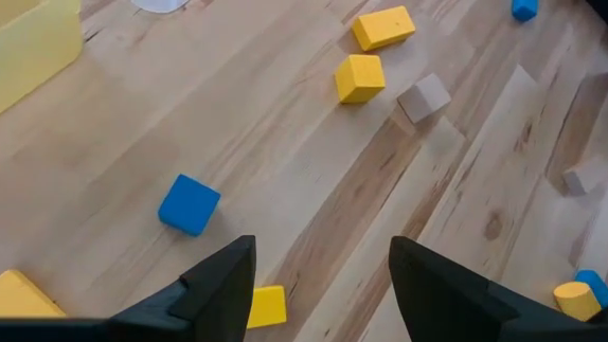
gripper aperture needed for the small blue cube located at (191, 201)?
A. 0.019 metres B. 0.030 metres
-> B
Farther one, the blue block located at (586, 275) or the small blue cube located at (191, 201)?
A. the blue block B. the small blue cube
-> A
